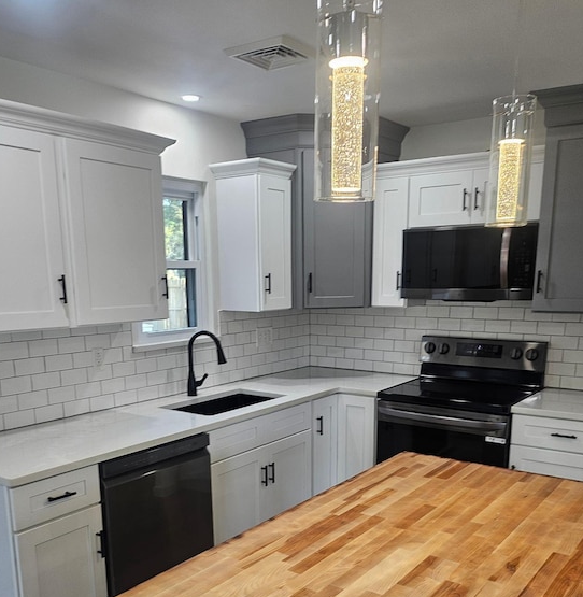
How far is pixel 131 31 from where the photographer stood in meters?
2.07

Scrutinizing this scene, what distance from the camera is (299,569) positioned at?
4.03 feet

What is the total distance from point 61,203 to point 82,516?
1.26 m

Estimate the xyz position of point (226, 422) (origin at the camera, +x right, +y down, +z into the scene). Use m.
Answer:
(-0.32, 0.61, 2.62)

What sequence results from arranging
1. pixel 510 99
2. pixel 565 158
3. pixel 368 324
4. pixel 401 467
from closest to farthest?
pixel 510 99 < pixel 401 467 < pixel 565 158 < pixel 368 324

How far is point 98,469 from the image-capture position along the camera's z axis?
82.1 inches

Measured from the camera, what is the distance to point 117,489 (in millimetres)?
2131

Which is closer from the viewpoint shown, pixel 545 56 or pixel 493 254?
pixel 545 56

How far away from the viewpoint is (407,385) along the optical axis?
135 inches

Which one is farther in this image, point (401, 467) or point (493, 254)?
point (493, 254)

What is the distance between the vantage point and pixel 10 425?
7.90 feet

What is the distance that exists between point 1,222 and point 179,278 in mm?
1322

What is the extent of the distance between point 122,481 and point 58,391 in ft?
2.27

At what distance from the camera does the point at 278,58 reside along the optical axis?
7.63ft

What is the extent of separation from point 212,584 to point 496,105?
4.61 ft

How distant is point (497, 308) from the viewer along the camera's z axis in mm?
3421

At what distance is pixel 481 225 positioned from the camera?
309 centimetres

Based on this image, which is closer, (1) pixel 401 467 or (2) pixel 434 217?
(1) pixel 401 467

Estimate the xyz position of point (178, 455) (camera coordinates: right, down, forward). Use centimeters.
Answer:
(-51, 70, 238)

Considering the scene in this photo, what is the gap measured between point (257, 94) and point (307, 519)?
222cm

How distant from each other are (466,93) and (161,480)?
8.13ft

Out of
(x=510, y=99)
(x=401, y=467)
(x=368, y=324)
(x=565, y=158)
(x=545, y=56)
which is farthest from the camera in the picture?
(x=368, y=324)

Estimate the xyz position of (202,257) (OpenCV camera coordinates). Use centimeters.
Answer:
(-56, -26, 338)
